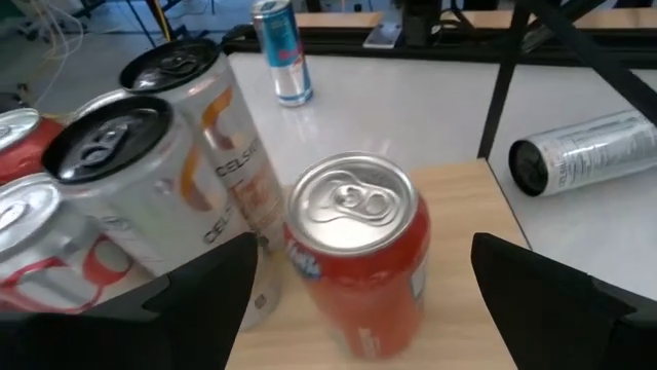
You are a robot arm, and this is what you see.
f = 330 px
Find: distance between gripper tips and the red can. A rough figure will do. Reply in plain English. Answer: Straight-line range from the fingertips to the red can: 1 centimeter.
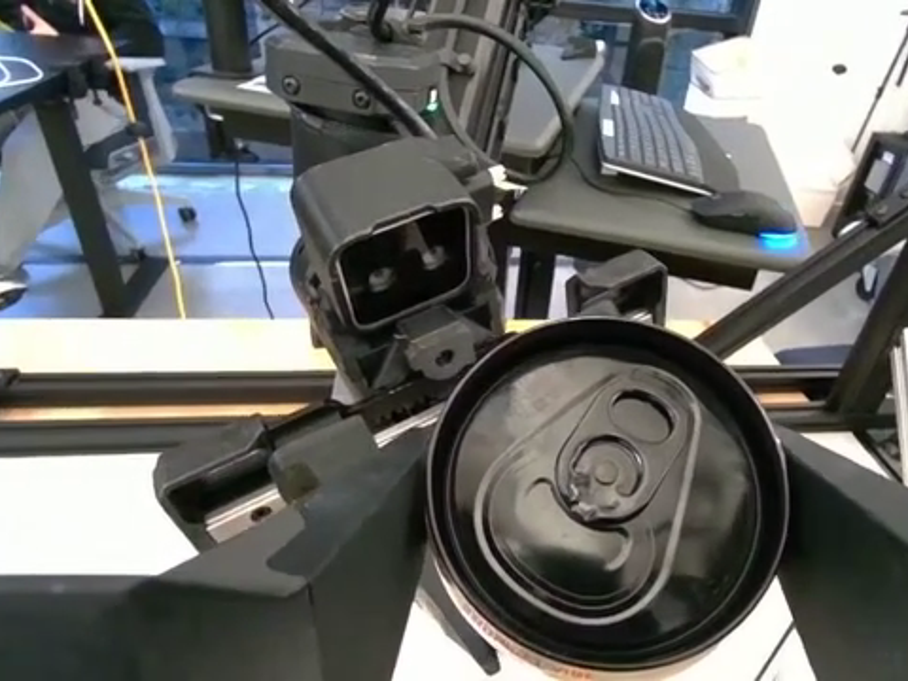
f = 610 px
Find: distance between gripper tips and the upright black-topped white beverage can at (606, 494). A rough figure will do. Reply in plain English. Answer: Straight-line range from the fingertips to the upright black-topped white beverage can at (606, 494): 2 centimeters.
